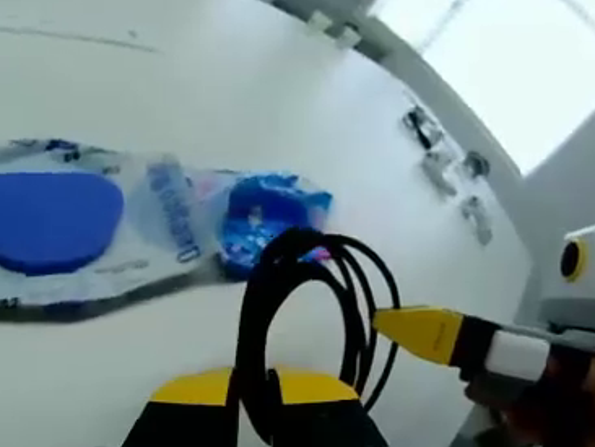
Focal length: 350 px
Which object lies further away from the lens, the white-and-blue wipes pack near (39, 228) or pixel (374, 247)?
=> pixel (374, 247)
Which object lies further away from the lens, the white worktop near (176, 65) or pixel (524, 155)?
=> pixel (524, 155)
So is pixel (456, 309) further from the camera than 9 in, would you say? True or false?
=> true
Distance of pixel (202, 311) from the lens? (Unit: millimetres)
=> approximately 217 mm
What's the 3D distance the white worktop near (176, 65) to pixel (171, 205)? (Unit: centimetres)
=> approximately 25.6 cm
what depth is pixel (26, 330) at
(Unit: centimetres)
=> approximately 13.4 cm
